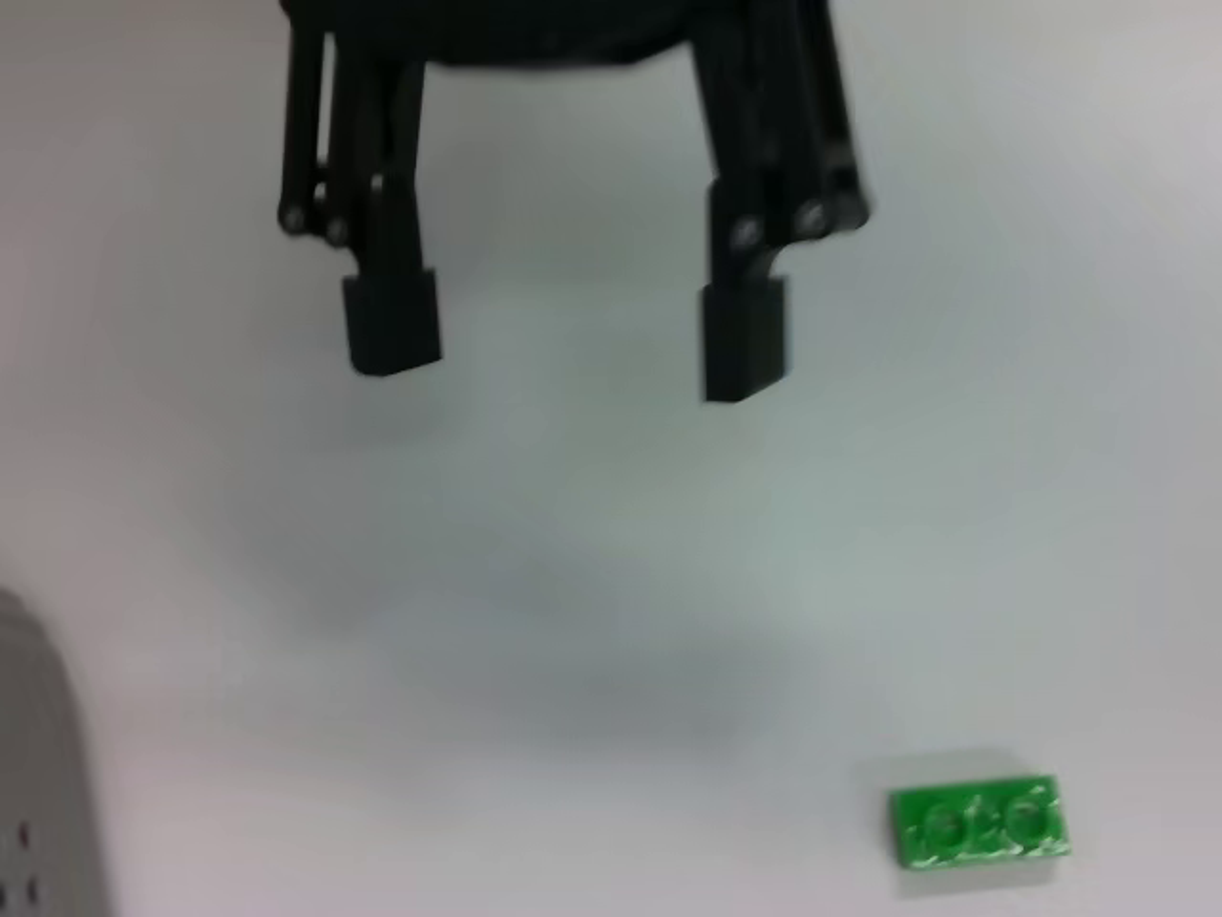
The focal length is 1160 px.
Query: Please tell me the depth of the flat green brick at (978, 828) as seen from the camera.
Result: 23.0 cm
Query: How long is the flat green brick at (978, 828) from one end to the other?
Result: 3.3 cm
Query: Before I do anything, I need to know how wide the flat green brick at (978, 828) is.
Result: 1.6 cm
